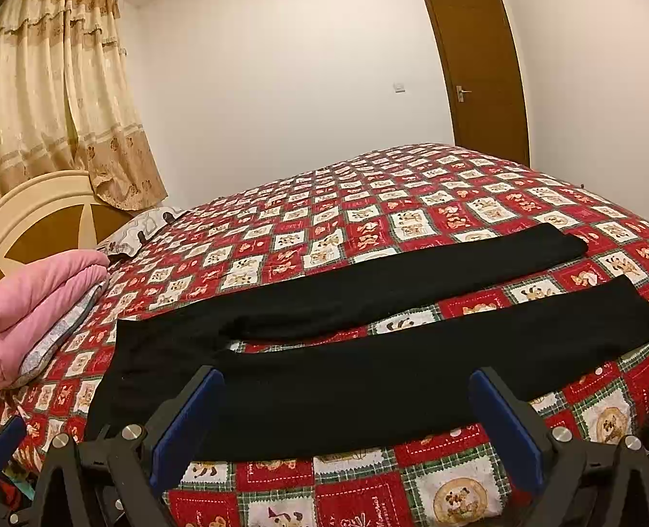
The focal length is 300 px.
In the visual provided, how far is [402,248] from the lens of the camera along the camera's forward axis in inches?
20.76

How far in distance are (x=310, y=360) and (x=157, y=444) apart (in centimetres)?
27.4

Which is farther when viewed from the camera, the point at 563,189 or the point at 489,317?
the point at 563,189

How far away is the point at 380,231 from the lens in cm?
61.1

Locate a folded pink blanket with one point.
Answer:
(41, 307)

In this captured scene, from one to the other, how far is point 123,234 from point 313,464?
127.5cm

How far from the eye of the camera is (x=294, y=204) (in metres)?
0.991

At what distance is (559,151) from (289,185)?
2491 millimetres

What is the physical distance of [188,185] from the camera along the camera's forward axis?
2.348m

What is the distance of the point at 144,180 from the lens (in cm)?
166.8

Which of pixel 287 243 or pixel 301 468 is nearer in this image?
pixel 301 468

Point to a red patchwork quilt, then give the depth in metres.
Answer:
(391, 222), 0.639 metres

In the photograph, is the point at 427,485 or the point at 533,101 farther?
the point at 533,101

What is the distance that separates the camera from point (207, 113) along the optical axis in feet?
6.954

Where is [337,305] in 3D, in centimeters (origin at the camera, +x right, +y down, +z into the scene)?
(1.8, 5.9, 41.7)

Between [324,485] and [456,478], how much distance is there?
0.121m

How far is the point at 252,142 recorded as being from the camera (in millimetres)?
2273

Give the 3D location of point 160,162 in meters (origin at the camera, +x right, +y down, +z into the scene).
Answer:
(-1.416, -0.879, 2.173)

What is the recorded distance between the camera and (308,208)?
935mm
